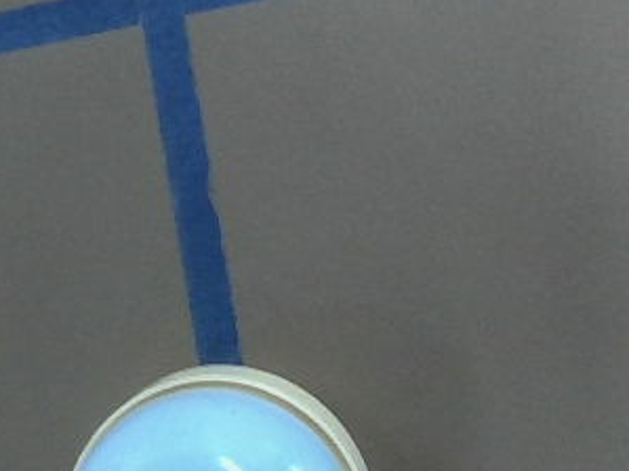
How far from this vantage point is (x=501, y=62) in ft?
0.714

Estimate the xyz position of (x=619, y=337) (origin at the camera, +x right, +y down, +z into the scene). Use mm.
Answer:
(65, 21, 217)

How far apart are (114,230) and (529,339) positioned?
9.5 cm

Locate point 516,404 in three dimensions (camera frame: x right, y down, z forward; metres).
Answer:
(0.043, 0.036, 0.218)

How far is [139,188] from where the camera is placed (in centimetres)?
22.3

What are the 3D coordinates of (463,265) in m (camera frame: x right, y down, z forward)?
(0.033, 0.006, 0.219)

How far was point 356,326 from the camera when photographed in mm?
220

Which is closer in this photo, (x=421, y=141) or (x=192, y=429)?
(x=192, y=429)

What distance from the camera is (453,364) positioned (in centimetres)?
21.9

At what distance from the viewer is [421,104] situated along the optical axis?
21.9 centimetres

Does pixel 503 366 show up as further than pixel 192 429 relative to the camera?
Yes

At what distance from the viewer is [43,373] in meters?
0.224

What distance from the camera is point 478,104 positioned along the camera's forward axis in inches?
8.59

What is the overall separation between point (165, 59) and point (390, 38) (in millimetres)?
52

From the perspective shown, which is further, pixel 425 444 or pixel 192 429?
pixel 425 444

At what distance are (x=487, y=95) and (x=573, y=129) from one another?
20mm

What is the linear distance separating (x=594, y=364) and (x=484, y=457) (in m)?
0.031

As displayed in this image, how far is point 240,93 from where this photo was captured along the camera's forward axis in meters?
0.221

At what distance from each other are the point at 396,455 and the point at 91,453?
0.221ft

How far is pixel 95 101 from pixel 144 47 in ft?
0.056

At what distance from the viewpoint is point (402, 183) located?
0.719 ft
